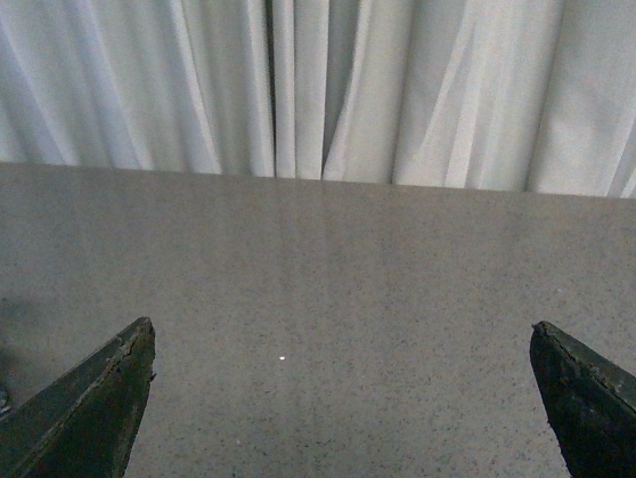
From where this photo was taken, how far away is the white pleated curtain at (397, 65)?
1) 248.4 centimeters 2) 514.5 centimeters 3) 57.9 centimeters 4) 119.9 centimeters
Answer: 3
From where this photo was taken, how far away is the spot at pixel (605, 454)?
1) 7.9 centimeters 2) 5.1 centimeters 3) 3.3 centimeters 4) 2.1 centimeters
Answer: 1
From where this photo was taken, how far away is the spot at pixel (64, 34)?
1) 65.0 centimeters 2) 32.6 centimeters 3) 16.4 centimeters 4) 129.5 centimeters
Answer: 1
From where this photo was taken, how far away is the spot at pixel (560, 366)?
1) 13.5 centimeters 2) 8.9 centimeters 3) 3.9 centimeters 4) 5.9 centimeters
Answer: 2
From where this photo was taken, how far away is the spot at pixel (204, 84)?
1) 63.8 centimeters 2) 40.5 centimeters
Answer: 1
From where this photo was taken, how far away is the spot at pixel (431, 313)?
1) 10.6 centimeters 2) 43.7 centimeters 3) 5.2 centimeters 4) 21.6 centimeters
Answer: 2
